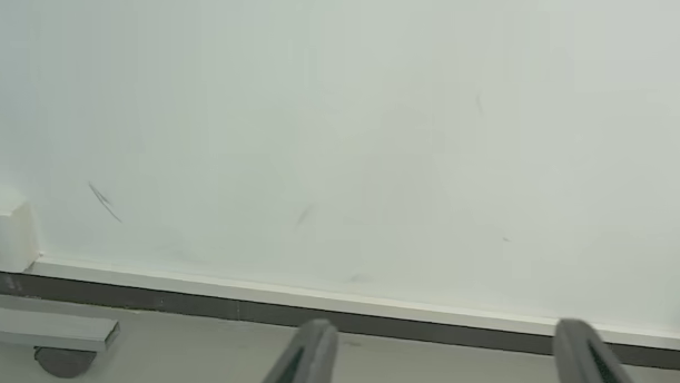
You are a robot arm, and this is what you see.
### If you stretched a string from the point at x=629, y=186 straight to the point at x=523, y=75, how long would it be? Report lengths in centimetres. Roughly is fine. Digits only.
21

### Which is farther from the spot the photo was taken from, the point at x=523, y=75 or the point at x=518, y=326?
point at x=518, y=326

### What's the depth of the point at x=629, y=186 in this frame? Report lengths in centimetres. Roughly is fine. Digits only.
67

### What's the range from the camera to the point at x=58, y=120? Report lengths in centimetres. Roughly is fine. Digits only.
73

